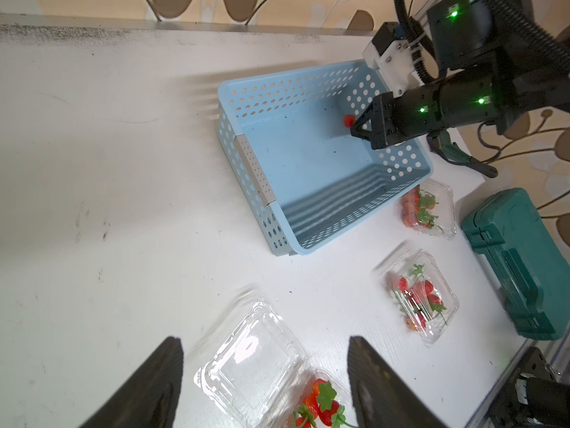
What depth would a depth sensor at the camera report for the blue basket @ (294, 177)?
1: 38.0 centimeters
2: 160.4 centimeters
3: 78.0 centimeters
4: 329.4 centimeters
1
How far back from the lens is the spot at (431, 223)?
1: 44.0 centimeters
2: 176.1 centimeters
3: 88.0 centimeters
1
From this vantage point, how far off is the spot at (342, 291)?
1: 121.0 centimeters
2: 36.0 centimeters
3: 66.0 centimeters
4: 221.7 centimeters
2
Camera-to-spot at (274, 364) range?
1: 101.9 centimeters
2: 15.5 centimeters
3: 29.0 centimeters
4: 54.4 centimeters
3
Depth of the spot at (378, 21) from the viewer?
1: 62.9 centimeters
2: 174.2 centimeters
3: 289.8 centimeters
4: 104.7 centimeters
1
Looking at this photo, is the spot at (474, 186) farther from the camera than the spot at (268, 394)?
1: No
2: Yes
2
